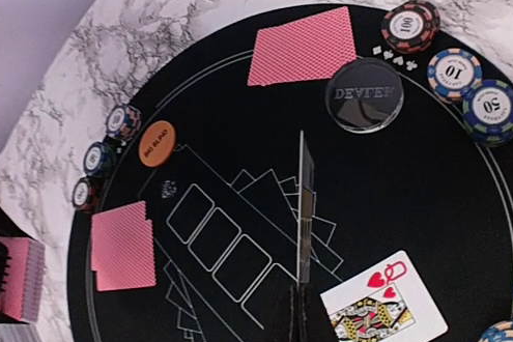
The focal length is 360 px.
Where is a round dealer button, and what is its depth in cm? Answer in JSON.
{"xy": [365, 94], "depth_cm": 26.4}
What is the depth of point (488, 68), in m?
0.239
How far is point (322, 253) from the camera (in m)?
0.236
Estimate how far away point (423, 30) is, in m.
0.251
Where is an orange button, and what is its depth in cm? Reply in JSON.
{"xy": [157, 144], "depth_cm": 33.7}
